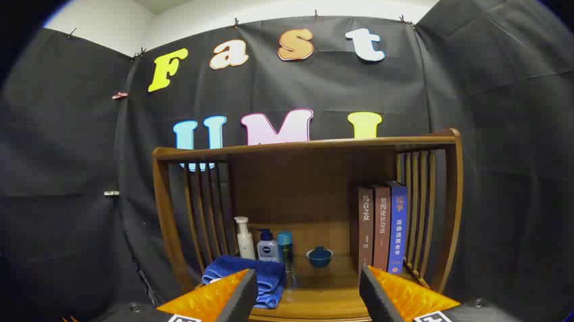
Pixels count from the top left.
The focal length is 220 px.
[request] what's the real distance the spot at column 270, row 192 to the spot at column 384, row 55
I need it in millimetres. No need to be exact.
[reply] 1023
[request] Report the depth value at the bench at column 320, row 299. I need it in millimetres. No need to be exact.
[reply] 391
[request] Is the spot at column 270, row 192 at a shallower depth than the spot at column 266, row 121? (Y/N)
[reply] Y
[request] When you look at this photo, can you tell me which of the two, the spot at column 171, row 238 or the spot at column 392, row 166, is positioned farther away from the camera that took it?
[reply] spot at column 392, row 166
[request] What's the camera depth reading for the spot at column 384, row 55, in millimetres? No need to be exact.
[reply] 1002
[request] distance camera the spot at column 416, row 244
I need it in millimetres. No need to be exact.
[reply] 438
